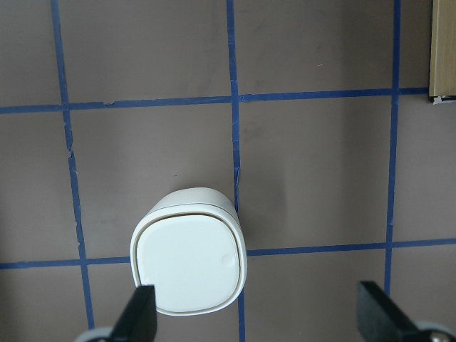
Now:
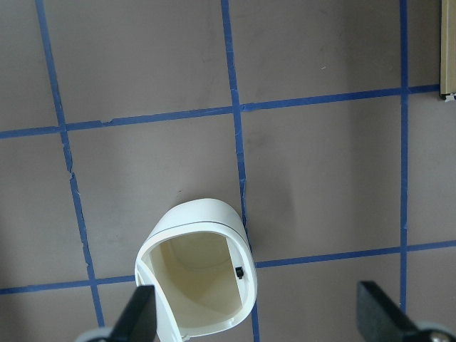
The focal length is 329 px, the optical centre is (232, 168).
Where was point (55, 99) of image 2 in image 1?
[60, 78]
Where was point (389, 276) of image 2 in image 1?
[374, 271]
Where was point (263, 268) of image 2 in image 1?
[252, 257]
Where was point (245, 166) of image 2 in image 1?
[240, 155]
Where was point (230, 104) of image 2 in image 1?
[229, 94]
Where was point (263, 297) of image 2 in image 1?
[250, 285]
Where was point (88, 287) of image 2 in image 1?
[78, 266]
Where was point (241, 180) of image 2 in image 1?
[235, 168]
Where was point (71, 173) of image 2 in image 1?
[70, 152]
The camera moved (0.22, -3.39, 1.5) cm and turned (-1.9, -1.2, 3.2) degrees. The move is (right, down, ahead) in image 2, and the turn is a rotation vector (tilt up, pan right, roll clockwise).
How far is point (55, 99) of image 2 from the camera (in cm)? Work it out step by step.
Same point in image 1: (60, 78)
Lens distortion: small
With the camera's turn undone = (60, 78) rotated by (1.9, 1.2, -3.2) degrees = (62, 77)
Disparity in y = 77 − 99 = -22 px
Pixels from centre = 77 − 168 = -91 px
Depth = (focal length × move down − pixels from centre × move ahead) / disparity = (329 × (-3.39) − (-91) × 1.5) / (-22) = (-1115.31 − (-136.5)) / (-22) = -978.81 / (-22) = 44.5 cm
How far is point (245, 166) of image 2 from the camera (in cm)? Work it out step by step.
Same point in image 1: (240, 155)
Lens distortion: small
With the camera's turn undone = (240, 155) rotated by (1.9, 1.2, -3.2) degrees = (246, 143)
Disparity in y = 143 − 166 = -23 px
Pixels from centre = 143 − 168 = -25 px
Depth = (focal length × move down − pixels from centre × move ahead) / disparity = (329 × (-3.39) − (-25) × 1.5) / (-23) = (-1115.31 − (-37.5)) / (-23) = -1077.81 / (-23) = 46.9 cm
